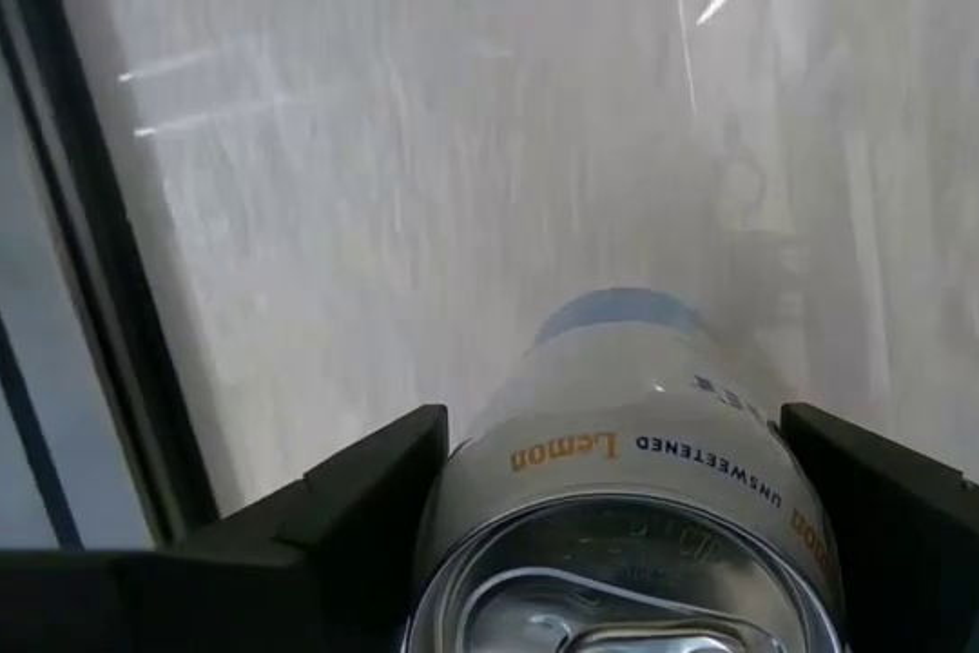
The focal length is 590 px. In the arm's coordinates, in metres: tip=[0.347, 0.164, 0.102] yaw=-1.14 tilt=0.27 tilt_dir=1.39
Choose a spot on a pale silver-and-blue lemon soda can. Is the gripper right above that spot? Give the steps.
Pale silver-and-blue lemon soda can: at (637, 490)
Going straight down, the gripper lands at: (622, 434)
Gap right in the image ≈ 0.007 m
Gap up in the image ≈ 0.008 m (measured parallel to the ground, though from here the point appears below the landing spot)
Image right, in the arm's axes = (cos(yaw), sin(yaw)) = (cos(-1.14), sin(-1.14)) = (0.418, -0.909)
Image up, in the arm's axes = (-sin(yaw), cos(yaw)) = (0.909, 0.418)
Move = gap right × image right + gap up × image up = 0.007 × (0.418, -0.909) + 0.008 × (0.909, 0.418) = (0.010, -0.003) m
New position = tip + move = (0.347, 0.164) + (0.010, -0.003) = (0.357, 0.161) m
Length of the move = √(0.010² + (-0.003)²) = 0.010 m
Lined up (within 0.02 m)? 0.010 < 0.02, so yes
